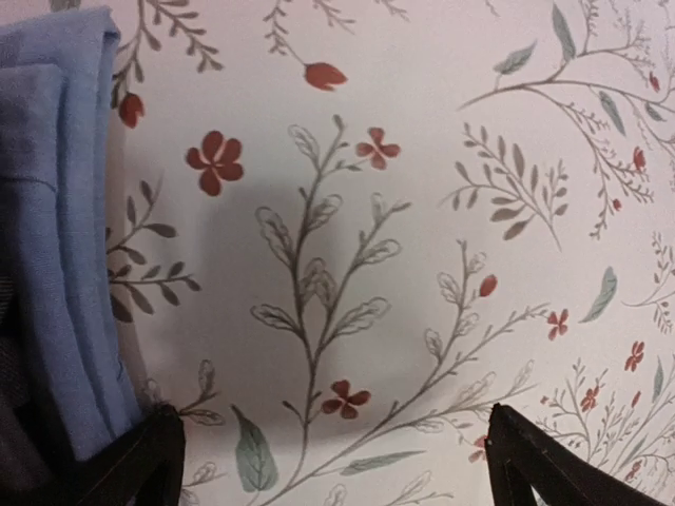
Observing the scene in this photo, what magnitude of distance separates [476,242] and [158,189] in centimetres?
9.5

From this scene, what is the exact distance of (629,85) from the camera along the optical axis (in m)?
0.117

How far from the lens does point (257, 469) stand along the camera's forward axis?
0.100 metres

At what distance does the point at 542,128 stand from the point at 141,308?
143 millimetres

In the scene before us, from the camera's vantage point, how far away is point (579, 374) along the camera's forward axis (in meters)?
0.120

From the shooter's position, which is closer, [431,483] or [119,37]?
[119,37]

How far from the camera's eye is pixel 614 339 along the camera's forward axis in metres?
0.123

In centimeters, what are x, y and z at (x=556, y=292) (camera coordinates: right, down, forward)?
(8.1, 1.6, 11.4)

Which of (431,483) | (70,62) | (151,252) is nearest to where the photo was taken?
(70,62)

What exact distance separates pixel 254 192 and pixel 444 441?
10.4 cm

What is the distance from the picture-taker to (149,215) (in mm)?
90

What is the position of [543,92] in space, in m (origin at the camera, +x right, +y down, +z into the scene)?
(0.077, -0.057, 0.108)

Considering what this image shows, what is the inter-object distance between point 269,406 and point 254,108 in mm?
87

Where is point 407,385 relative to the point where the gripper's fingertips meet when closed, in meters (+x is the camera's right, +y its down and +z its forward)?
(0.023, -0.009, 0.013)

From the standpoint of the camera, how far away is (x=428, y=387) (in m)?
0.107

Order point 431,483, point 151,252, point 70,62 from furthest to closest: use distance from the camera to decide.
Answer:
point 431,483 → point 151,252 → point 70,62

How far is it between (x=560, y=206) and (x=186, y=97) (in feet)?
0.421

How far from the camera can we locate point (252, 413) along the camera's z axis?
0.099 m

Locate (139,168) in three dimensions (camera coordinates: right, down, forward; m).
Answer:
(-0.054, -0.022, 0.089)

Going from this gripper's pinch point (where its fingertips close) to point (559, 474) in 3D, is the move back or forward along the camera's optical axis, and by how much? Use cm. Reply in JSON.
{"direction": "back", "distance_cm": 3.9}

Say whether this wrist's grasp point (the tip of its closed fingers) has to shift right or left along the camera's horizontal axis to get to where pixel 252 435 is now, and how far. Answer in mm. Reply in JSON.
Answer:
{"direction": "left", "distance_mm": 26}

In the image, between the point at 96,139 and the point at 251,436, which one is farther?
the point at 251,436

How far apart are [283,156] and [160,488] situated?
99 mm

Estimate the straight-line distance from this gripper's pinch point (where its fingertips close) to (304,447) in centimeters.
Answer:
1.7

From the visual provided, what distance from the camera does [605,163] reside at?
0.378 feet

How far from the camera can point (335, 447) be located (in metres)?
0.104
